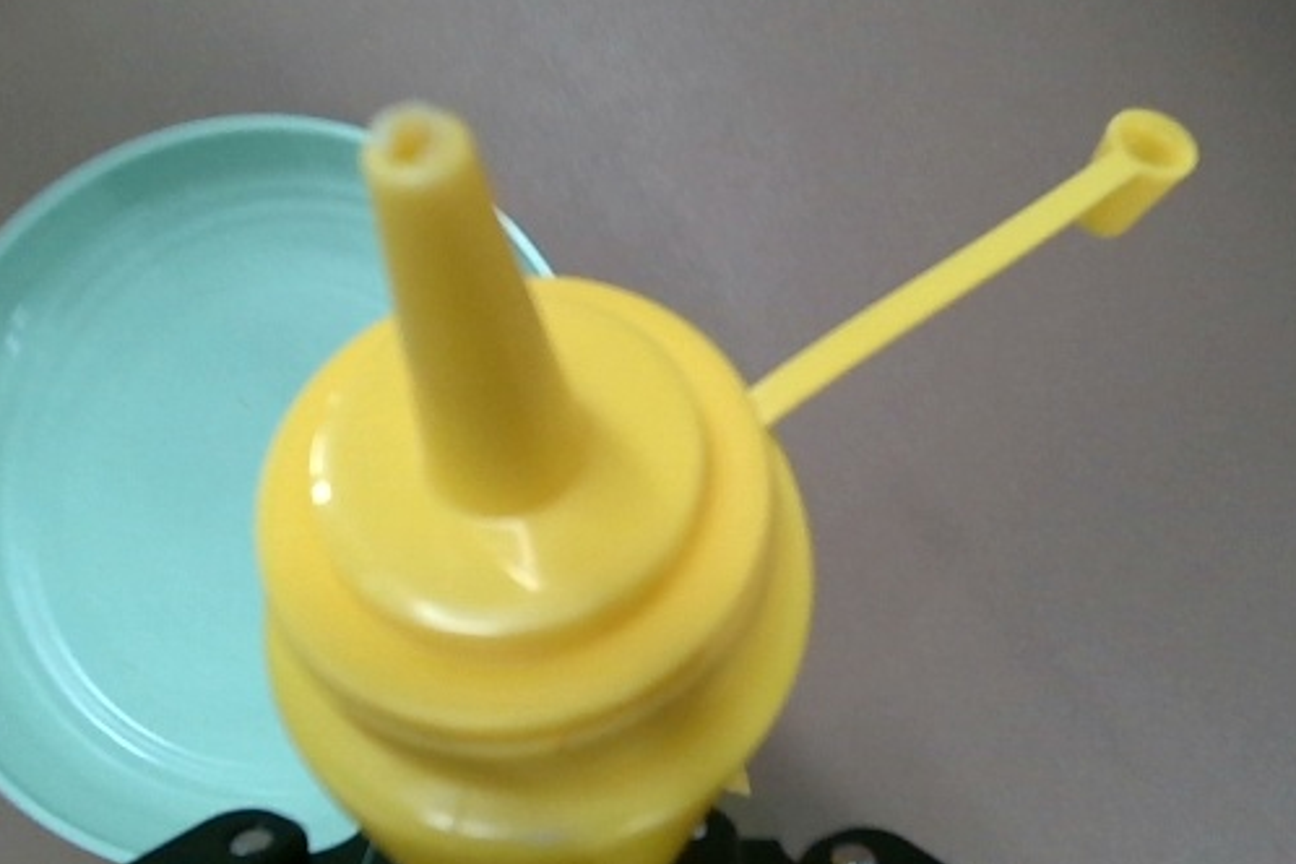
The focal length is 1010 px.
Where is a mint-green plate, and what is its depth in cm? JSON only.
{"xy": [105, 376], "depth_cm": 29.1}
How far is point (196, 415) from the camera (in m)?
0.29
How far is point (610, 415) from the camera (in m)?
0.08
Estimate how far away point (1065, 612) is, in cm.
26.8
